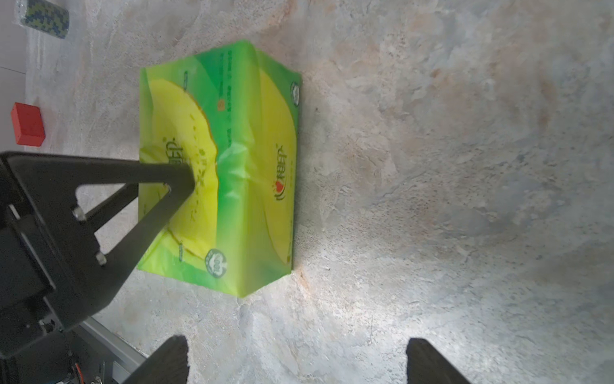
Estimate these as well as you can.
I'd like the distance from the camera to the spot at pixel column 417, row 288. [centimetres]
Relative to the camera, the spot at pixel column 417, row 288 sits at a depth of 16.3cm.

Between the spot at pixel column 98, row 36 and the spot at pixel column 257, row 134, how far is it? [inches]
The segment joining the spot at pixel column 257, row 134 and the spot at pixel column 98, row 36 has a length of 14.1in.

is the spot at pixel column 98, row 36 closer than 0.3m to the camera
no

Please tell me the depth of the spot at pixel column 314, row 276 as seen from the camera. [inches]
Measured from the camera, the spot at pixel column 314, row 276 is 7.7in away.

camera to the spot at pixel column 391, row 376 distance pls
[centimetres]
The spot at pixel column 391, row 376 has a depth from the camera of 17.0cm.

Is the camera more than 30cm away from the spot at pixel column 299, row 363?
no

